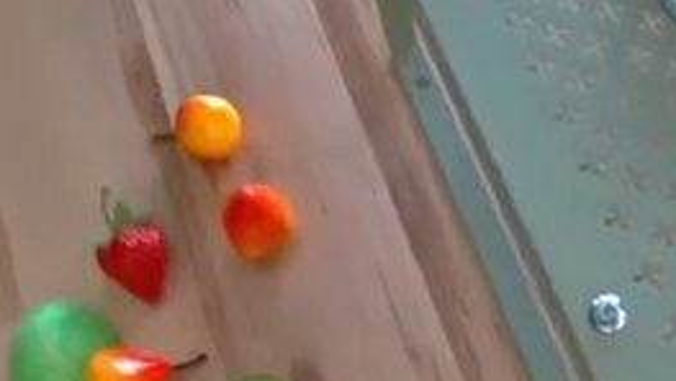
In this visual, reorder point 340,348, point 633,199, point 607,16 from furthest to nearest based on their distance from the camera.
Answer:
point 340,348 → point 607,16 → point 633,199

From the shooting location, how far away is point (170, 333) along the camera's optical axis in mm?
379

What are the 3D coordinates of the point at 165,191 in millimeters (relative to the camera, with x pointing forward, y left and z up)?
(411, 82, -2)

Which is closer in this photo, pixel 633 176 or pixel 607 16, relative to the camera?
pixel 633 176

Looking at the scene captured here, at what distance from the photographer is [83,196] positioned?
420mm

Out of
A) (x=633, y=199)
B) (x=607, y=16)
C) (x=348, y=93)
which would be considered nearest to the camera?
(x=633, y=199)

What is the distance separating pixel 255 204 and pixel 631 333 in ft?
0.69

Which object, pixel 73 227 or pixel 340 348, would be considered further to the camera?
pixel 73 227

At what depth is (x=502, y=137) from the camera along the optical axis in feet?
0.71

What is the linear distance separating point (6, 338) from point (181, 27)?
178 mm

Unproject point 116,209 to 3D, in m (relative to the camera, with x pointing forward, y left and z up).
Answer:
(0.394, 0.101, -0.010)

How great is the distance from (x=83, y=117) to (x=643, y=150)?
1.025 ft

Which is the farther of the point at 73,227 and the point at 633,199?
the point at 73,227

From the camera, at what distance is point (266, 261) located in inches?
15.13

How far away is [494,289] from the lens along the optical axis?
35.4 centimetres

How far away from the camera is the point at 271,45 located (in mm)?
434

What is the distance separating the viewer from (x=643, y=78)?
21.3 cm

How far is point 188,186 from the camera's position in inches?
16.13

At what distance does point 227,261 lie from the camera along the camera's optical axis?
389 mm

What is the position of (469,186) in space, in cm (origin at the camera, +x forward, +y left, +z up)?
(37.7, -6.0, 0.1)

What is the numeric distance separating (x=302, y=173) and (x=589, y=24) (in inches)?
7.78

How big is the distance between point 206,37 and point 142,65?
0.118ft

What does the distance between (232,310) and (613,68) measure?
21.8cm
